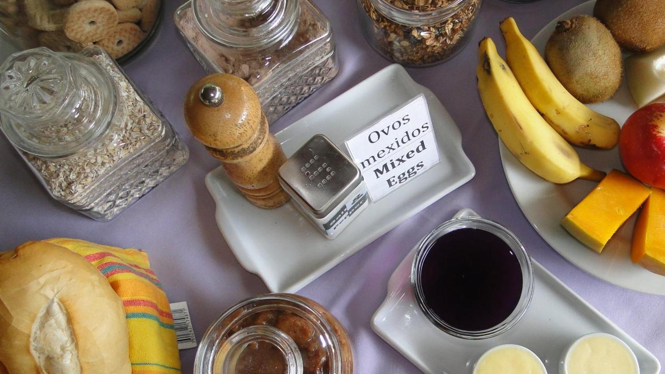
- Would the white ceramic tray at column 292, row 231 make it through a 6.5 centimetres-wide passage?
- no
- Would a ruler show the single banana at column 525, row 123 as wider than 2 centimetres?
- yes
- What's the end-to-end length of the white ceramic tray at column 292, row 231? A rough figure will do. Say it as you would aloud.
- twenty-one centimetres
